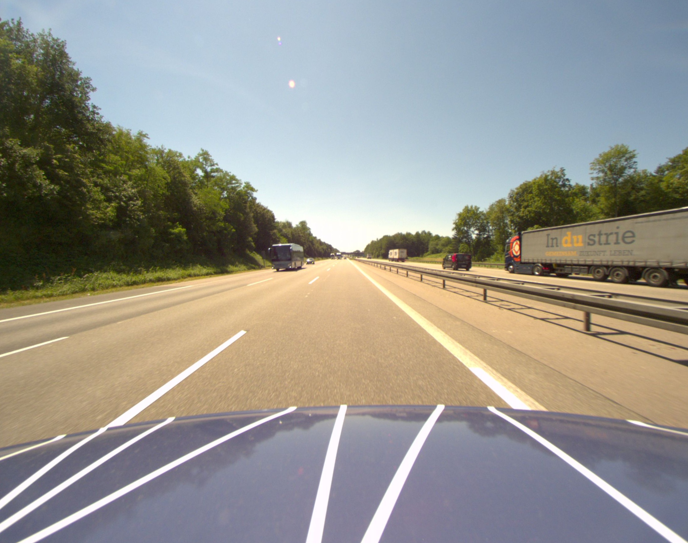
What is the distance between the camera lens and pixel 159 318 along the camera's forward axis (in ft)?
28.4

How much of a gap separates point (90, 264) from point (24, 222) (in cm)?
420

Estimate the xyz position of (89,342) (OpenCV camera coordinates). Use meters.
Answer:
(-5.48, 1.51, 6.20)

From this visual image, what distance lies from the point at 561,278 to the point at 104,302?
28.7 meters

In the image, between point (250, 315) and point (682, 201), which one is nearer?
point (250, 315)

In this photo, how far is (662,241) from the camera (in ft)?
48.7

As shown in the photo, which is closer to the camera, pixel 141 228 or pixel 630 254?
pixel 630 254

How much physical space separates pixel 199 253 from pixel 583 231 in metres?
38.2

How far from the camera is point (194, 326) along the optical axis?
7403 millimetres

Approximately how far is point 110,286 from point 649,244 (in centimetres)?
3147

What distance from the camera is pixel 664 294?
1302 centimetres

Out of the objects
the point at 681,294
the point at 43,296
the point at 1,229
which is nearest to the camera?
the point at 681,294

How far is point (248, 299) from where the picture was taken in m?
12.2

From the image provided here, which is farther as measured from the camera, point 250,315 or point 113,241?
point 113,241

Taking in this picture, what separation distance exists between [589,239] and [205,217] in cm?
3804

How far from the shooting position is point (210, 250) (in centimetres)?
3854

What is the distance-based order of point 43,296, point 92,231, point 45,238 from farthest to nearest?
point 92,231, point 45,238, point 43,296

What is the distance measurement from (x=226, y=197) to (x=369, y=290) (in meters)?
41.8

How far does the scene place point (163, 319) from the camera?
833 cm

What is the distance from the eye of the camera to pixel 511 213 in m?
68.0

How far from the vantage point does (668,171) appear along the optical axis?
1942 inches

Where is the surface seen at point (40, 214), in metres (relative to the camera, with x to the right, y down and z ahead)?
(-18.64, -3.51, 17.41)

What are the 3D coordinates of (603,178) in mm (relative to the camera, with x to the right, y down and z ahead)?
(44792, -16186, 49188)
